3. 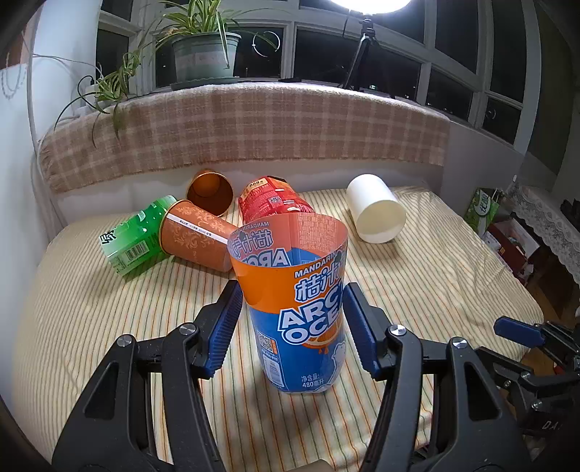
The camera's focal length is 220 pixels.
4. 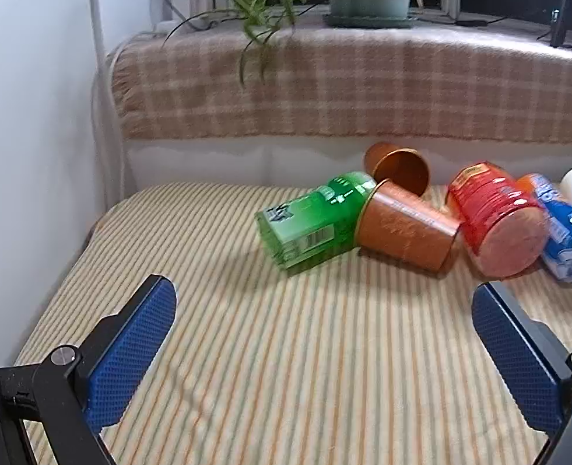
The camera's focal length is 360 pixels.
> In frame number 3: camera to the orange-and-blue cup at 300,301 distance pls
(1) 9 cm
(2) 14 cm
(1)
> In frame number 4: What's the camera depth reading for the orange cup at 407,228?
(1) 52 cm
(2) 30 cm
(2)
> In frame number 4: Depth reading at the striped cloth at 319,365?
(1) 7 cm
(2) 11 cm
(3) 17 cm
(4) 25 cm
(4)
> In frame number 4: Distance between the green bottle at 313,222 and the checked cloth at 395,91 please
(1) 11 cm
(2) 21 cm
(2)
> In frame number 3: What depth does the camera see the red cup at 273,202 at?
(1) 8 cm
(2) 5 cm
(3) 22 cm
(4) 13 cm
(3)
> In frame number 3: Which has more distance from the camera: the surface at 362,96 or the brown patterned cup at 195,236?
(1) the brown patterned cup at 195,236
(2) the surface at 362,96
(2)
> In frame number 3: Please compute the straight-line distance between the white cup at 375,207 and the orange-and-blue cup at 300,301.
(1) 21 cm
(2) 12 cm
(1)
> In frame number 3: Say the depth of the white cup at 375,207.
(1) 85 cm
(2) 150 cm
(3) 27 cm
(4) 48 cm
(3)
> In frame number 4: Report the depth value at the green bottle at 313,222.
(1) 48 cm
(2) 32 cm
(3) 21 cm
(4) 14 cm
(2)
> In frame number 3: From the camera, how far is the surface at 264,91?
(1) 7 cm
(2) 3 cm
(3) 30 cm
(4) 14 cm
(3)
